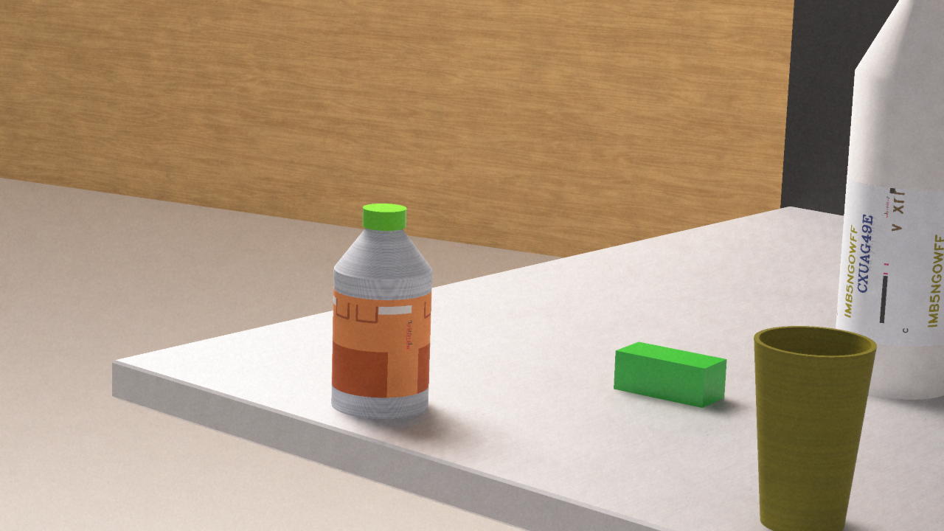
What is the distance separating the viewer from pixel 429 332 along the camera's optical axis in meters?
1.458

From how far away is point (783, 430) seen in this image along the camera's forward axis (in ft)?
4.021

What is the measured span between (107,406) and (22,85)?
8.052ft

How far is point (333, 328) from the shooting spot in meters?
1.455

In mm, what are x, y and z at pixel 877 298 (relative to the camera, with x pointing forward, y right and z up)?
(1524, 293, -24)

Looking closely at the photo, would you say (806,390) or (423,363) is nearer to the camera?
(806,390)

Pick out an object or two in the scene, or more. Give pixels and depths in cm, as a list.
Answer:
- block [670,374]: 150.6 cm

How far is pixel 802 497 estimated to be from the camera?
4.044 feet

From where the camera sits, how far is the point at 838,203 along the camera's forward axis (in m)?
2.211

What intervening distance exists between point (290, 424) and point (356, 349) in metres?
0.070

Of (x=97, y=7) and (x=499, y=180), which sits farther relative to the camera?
(x=97, y=7)

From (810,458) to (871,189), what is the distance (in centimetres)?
34.6

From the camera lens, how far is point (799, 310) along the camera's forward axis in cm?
179.0

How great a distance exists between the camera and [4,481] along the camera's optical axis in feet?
12.162

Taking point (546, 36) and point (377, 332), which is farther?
point (546, 36)

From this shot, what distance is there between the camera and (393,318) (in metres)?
1.429

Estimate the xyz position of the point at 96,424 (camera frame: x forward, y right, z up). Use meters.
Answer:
(4.051, -0.722, -0.305)

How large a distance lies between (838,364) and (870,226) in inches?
13.08
